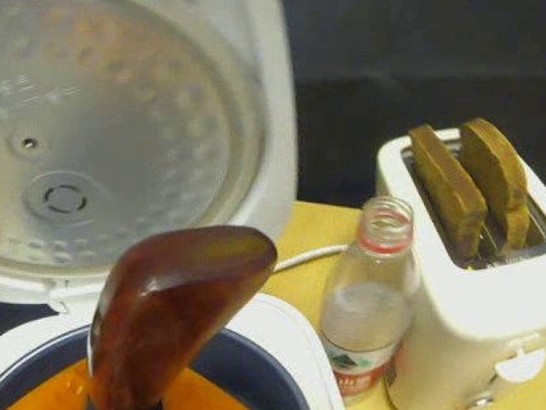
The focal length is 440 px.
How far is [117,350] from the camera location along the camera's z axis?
7.9 cm

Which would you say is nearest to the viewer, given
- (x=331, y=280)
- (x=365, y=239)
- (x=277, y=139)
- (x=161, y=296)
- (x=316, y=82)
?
(x=161, y=296)

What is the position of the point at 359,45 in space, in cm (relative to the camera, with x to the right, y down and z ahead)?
(10.6, -18.7, 43.0)

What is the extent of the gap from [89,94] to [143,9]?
42 millimetres

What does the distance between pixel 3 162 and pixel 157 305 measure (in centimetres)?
12.2

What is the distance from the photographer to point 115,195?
0.179m

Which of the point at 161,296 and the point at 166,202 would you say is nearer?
the point at 161,296

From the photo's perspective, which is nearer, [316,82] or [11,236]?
[11,236]

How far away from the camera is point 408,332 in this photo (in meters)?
0.264

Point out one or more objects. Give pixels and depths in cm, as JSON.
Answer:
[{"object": "wooden spoon", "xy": [168, 316], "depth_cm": 7.5}]

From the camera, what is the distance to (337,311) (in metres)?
0.254

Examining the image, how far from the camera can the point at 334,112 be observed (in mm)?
502

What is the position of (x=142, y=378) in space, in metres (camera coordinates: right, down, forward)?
(-0.026, 0.045, 0.086)

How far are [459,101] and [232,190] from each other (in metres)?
0.363

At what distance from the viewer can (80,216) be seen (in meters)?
0.184

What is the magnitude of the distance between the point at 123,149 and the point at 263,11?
82 mm

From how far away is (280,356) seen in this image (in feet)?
0.658

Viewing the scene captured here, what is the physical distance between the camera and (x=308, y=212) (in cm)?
59.2
